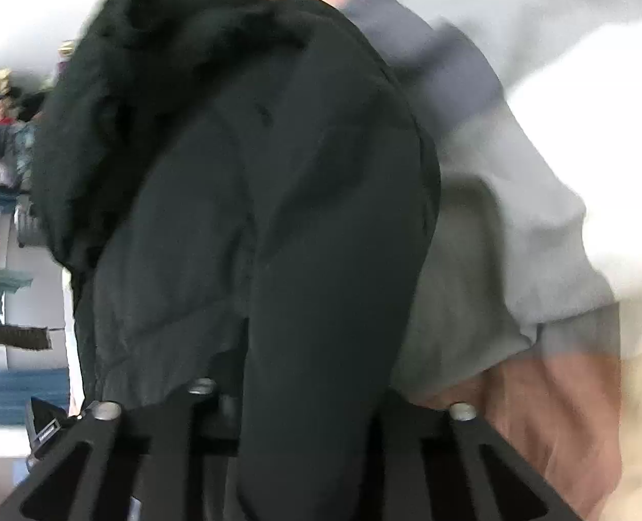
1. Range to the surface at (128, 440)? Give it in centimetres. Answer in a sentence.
It's about 6.0 centimetres away.
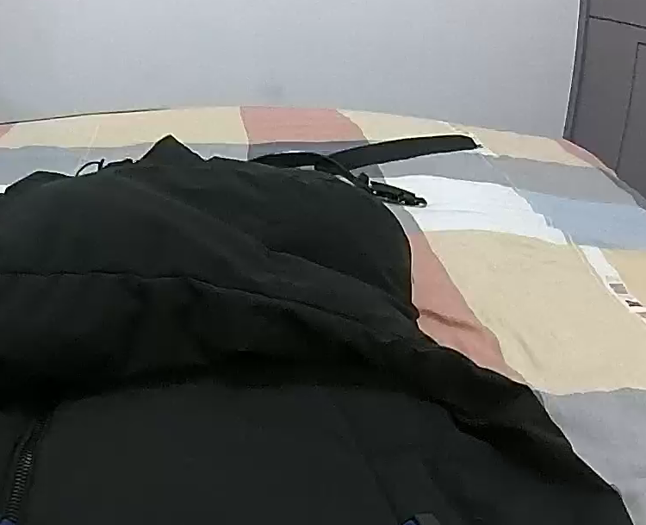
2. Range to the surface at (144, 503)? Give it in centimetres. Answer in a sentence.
It's about 18.9 centimetres away.
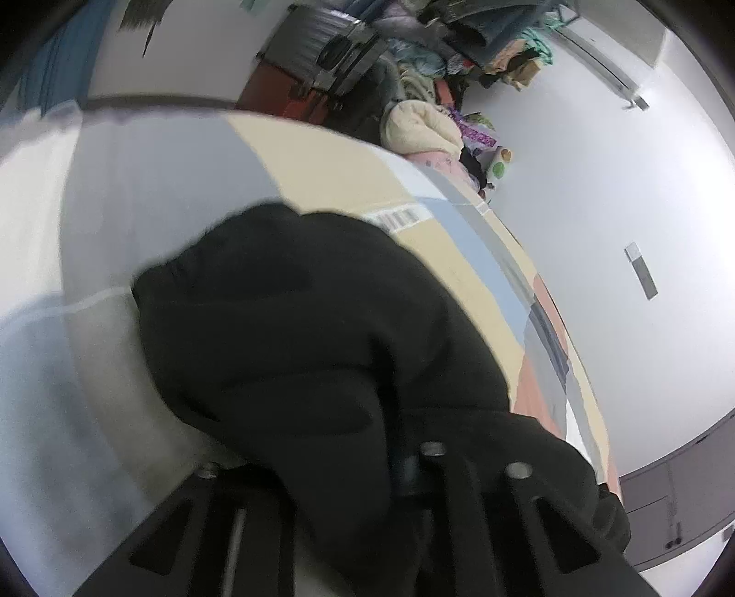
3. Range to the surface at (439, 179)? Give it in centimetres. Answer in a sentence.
It's about 58.0 centimetres away.
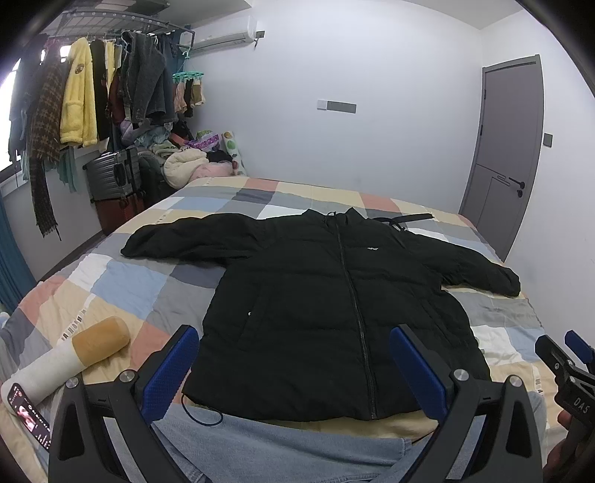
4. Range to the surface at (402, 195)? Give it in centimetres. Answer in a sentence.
It's about 200.9 centimetres away.
